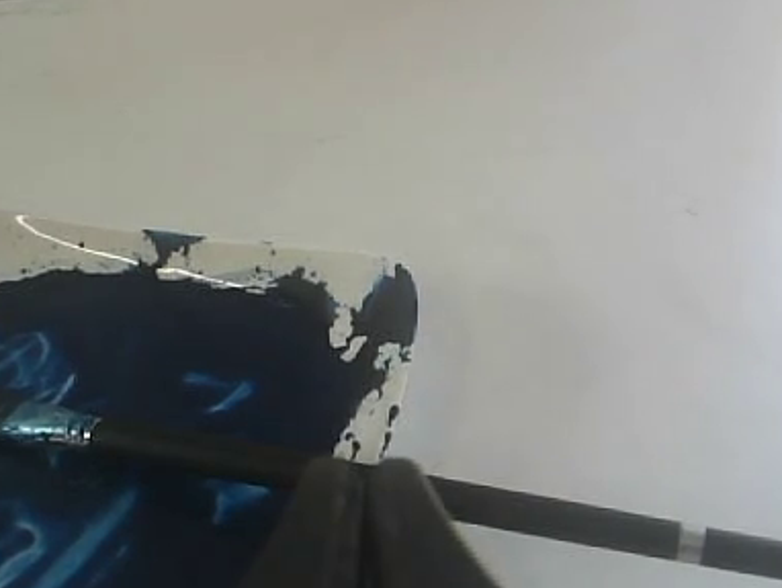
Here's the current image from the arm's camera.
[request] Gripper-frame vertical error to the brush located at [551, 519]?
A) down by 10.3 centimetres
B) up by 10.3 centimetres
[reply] A) down by 10.3 centimetres
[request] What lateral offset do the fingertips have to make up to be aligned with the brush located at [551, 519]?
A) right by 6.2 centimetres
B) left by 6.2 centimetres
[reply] A) right by 6.2 centimetres
